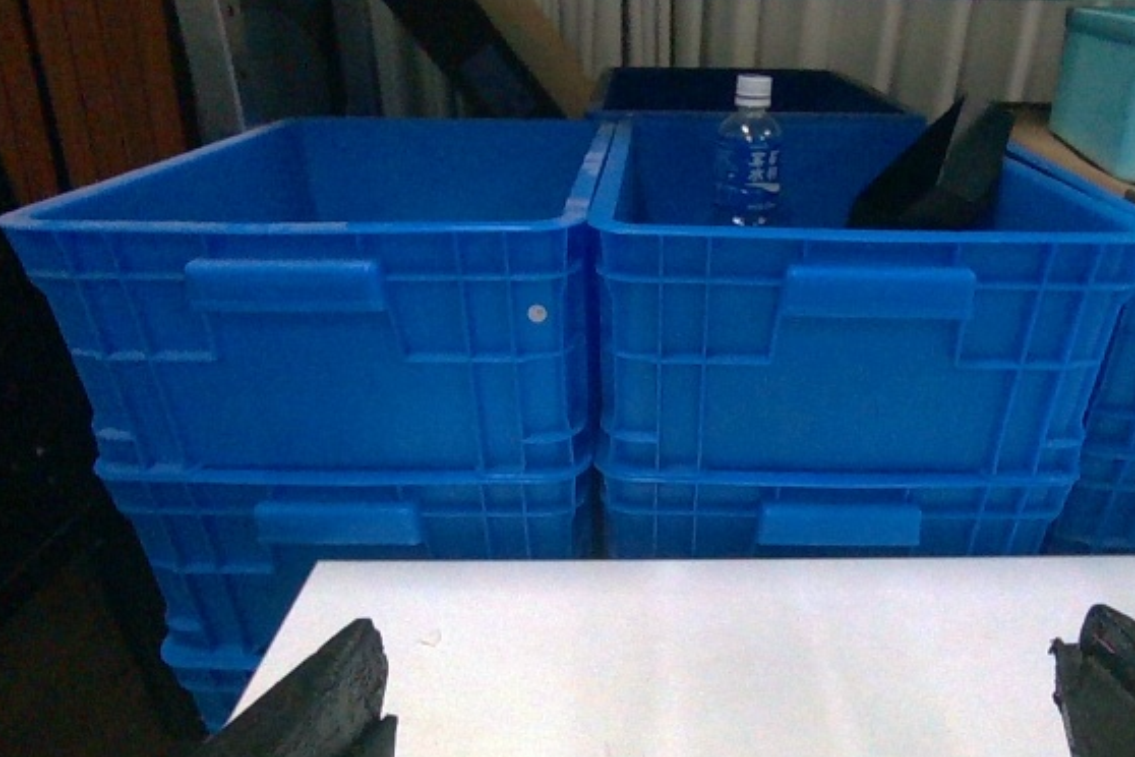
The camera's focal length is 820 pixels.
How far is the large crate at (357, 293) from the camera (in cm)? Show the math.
Actual span ≈ 30.4 cm
Edges: (42, 290), (583, 296)
Span in pixels = √((583 − 42)² + (296 − 290)²) = 541 px
Distance from the camera = focal length × actual span / span in pixels = 820 × 30.4 / 541 = 46.1 cm
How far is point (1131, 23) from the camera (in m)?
0.56
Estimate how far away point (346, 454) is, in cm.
50.6
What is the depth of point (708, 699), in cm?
43.2
